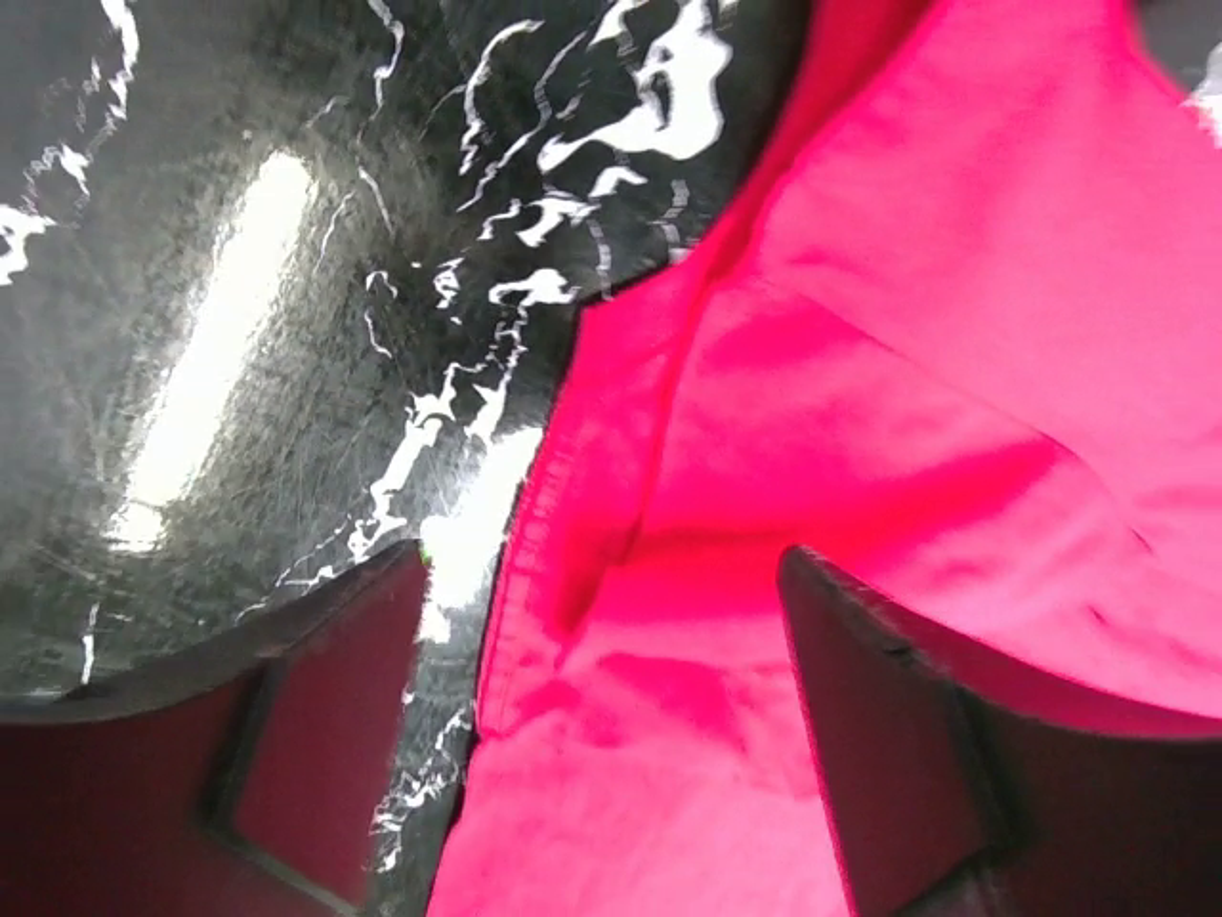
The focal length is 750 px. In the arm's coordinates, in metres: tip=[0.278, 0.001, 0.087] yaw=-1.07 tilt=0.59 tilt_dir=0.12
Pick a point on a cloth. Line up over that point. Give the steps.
Cloth: at (930, 367)
Going straight down, the gripper lands at: (542, 447)
Error right in the picture ≈ 0.122 m
Error up in the picture ≈ 0.022 m
Picture right, in the arm's axes = (cos(yaw), sin(yaw)) = (cos(-1.07), sin(-1.07)) = (0.480, -0.877)
Picture up, in the arm's axes = (-sin(yaw), cos(yaw)) = (0.877, 0.480)
Move = error right × picture right + error up × picture up = 0.122 × (0.480, -0.877) + 0.022 × (0.877, 0.480) = (0.078, -0.096) m
New position = tip + move = (0.278, 0.001) + (0.078, -0.096) = (0.356, -0.095) m
Length of the move = √(0.078² + (-0.096)²) = 0.124 m
Lined up before the move (within 0.02 m)? 0.124 ≥ 0.02, so no
